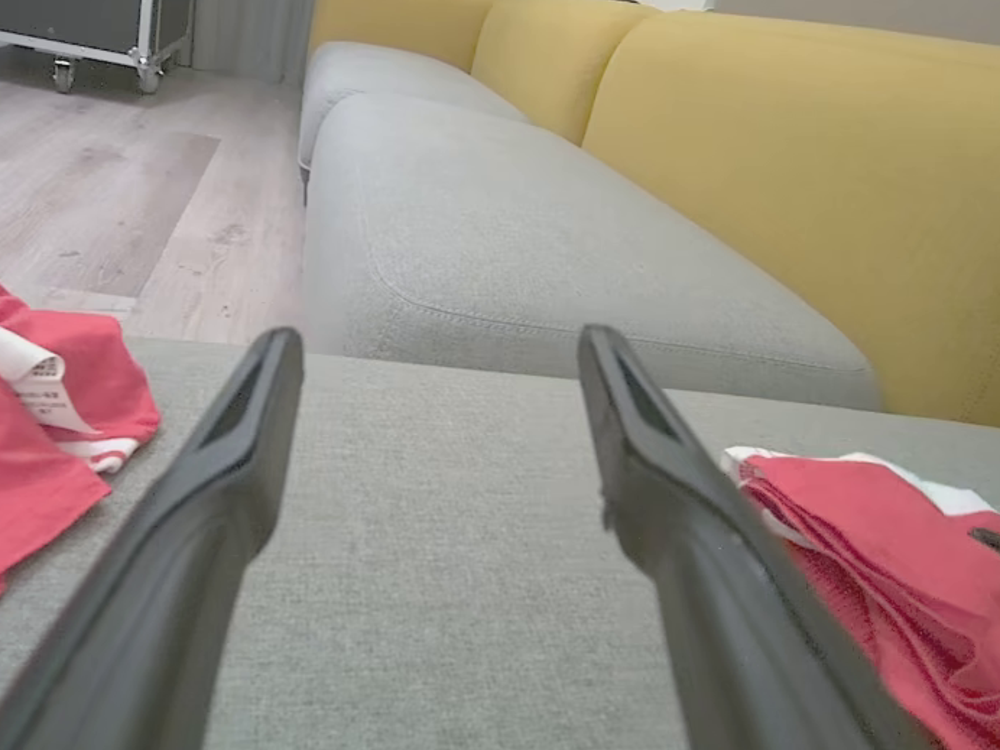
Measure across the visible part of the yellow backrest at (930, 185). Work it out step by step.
Physical size ≈ 42.1 cm
Edge pixels: (885, 397), (961, 44)
Apparent size = √((961 − 885)² + (397 − 44)²) = 361 px
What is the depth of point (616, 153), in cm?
149.3
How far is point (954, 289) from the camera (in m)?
0.714
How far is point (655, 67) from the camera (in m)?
1.397
